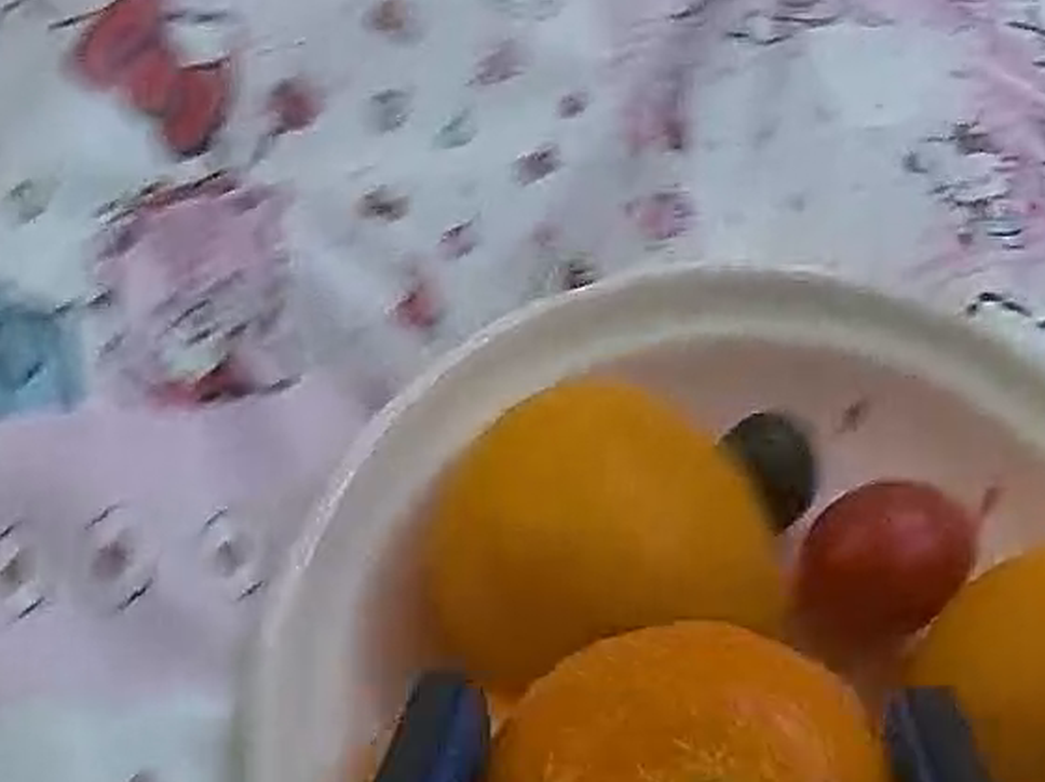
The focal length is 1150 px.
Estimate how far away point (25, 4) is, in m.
0.261
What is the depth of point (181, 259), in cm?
23.2
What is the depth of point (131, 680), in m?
0.191
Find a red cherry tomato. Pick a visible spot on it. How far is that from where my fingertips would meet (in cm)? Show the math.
Where the fingertips would meet: pixel (679, 720), depth ≈ 13.1 cm
Red cherry tomato: pixel (885, 557), depth ≈ 22.4 cm
Forward = object depth - fingertip depth = 22.4 - 13.1 = 9.3 cm
Right of the fingertips ≈ 4.1 cm
Down from the fingertips ≈ -0.8 cm
Straight-line distance = √(forward² + right² + down²) = √(9.3² + 4.1² + (-0.8)²) = 10.2 cm
